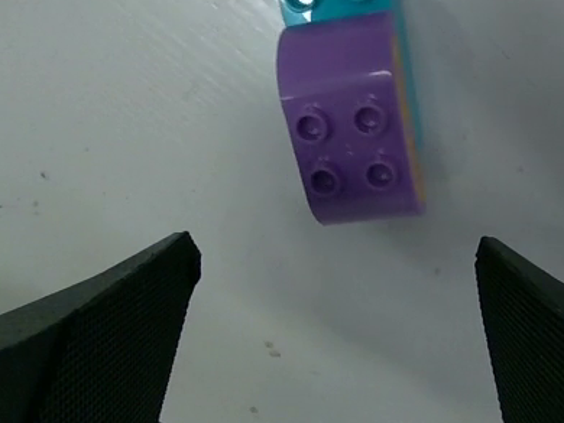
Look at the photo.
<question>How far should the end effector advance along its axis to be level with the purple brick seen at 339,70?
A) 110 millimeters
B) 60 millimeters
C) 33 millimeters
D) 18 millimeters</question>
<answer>C)</answer>
